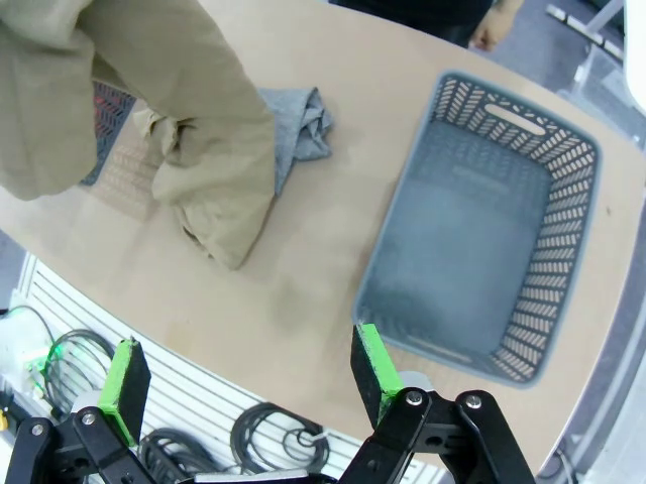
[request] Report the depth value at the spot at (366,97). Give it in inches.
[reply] about 19 inches
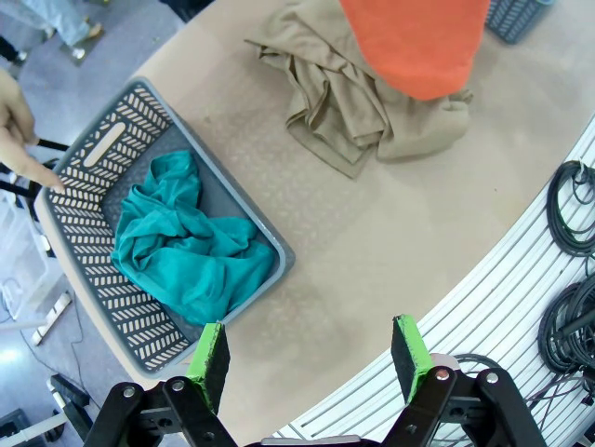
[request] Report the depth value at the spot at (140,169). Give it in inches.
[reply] about 19 inches
